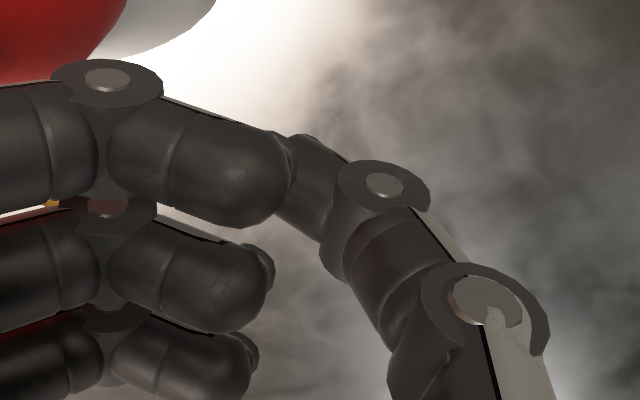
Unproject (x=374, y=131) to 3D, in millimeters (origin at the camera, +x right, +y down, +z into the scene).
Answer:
(33, -41, 357)

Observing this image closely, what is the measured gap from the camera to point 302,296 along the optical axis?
439 mm

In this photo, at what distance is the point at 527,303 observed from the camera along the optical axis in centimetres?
9.6

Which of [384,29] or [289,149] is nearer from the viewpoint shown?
[289,149]

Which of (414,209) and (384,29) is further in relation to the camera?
(384,29)

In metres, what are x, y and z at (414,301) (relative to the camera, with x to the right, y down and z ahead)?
(0.015, 0.016, 0.096)

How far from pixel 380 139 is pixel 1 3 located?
0.275 metres

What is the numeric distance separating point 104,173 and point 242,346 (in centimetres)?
4.5

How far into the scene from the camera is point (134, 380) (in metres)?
0.110

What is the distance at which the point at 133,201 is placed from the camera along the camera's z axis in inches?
4.03

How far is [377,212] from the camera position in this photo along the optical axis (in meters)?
0.110

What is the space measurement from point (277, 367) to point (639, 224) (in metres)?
0.290

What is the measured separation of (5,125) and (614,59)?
1.089 ft

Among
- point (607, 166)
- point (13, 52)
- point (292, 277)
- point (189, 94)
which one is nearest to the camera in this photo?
point (13, 52)

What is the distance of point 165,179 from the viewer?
0.083m

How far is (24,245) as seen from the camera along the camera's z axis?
0.294ft

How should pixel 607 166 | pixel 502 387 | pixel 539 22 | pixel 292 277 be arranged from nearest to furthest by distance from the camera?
pixel 502 387 → pixel 539 22 → pixel 607 166 → pixel 292 277

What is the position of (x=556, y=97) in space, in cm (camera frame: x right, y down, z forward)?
(13.7, -5.9, 34.3)

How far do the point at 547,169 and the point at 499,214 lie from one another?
0.043 meters

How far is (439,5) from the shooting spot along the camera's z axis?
1.026 feet

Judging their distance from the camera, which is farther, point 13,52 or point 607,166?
point 607,166

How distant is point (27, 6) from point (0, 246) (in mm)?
45

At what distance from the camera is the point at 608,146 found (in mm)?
361
